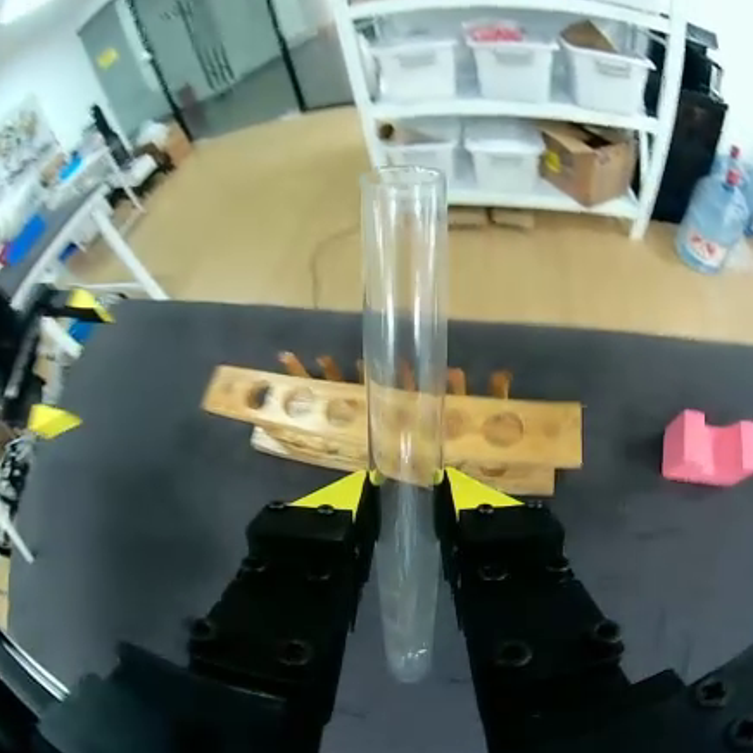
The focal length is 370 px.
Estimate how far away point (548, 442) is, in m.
0.18
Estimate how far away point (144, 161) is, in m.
2.45
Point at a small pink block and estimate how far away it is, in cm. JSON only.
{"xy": [705, 455], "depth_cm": 19.8}
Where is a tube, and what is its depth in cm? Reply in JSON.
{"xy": [404, 258], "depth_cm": 9.1}
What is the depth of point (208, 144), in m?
2.99
